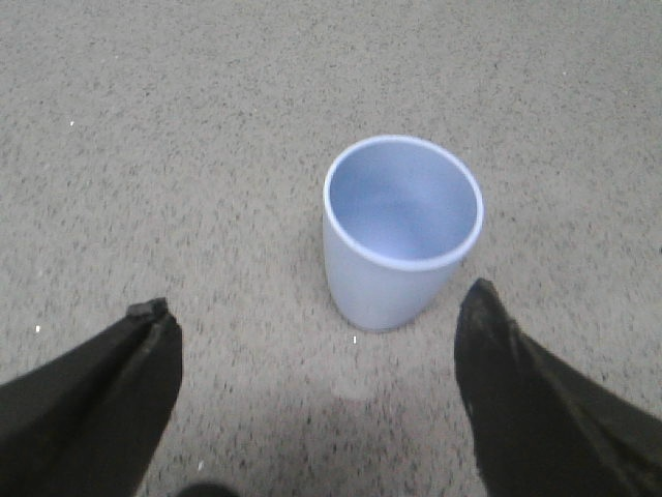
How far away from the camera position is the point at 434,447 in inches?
11.17

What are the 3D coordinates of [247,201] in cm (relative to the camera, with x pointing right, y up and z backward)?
(-6.2, 1.8, -37.0)

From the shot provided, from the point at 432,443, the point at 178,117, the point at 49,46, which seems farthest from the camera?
the point at 49,46

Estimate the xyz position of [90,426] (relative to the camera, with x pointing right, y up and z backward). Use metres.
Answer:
(-0.036, -0.030, -0.077)

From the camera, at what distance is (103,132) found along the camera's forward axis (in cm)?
39.9

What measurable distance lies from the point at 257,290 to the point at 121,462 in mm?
244

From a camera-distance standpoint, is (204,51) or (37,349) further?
(204,51)

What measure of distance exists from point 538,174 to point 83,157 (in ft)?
1.152

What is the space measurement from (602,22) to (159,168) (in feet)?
1.537

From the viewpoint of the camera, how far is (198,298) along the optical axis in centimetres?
32.4

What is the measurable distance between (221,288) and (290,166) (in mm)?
114

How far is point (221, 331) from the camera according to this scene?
312 millimetres

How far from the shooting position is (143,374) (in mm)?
92

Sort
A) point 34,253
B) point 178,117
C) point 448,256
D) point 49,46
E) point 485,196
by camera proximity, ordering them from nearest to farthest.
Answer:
point 448,256 → point 34,253 → point 485,196 → point 178,117 → point 49,46

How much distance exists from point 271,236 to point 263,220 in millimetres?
15

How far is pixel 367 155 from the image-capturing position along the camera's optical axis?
10.67 inches

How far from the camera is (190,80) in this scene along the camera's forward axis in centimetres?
44.0

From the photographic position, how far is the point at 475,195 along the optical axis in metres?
0.251

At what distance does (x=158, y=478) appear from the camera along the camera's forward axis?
26.6cm

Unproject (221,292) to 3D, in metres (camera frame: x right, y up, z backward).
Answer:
(-0.071, -0.043, -0.328)

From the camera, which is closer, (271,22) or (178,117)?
(178,117)

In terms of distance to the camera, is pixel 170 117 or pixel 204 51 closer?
pixel 170 117

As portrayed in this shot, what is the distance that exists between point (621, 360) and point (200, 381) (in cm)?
25.8
